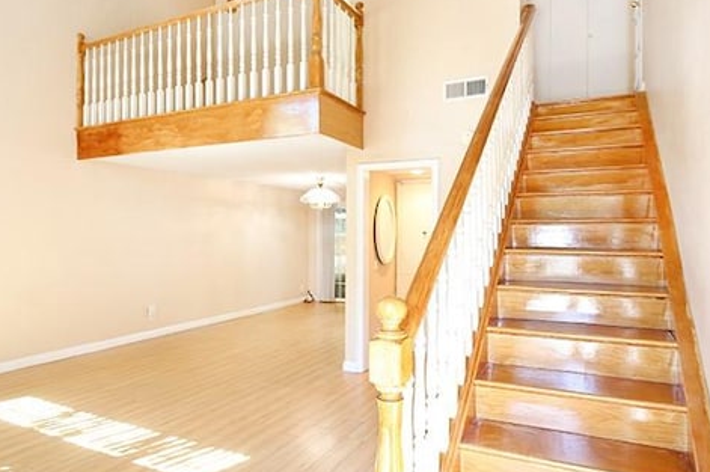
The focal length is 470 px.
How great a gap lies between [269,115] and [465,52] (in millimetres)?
1914

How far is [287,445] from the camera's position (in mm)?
3096

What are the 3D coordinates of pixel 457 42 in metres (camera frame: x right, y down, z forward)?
(0.94, -1.80, 4.45)

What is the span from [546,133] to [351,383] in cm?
275

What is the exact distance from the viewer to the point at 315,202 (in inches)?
263

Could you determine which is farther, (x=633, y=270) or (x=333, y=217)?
(x=333, y=217)

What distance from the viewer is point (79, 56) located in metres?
5.01

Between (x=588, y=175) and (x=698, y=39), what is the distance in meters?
1.36

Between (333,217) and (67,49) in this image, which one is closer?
(67,49)

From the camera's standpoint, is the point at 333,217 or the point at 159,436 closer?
the point at 159,436

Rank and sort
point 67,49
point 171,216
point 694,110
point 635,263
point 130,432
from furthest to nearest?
point 171,216 > point 67,49 > point 130,432 > point 635,263 > point 694,110

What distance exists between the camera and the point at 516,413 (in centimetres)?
215

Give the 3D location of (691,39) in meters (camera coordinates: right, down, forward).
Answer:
(1.55, -0.91, 2.29)

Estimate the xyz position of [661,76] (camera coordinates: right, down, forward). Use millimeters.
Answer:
(2014, -1062, 3258)

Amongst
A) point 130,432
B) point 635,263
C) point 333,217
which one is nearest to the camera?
point 635,263

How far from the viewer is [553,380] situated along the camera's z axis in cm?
221

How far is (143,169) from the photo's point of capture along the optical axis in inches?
230

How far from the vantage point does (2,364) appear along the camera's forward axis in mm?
4437

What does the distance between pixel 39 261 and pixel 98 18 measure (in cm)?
288

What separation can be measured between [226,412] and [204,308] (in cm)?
343

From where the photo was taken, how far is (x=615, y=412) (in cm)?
201

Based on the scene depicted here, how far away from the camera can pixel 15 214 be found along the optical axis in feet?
14.8

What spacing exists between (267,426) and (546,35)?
206 inches
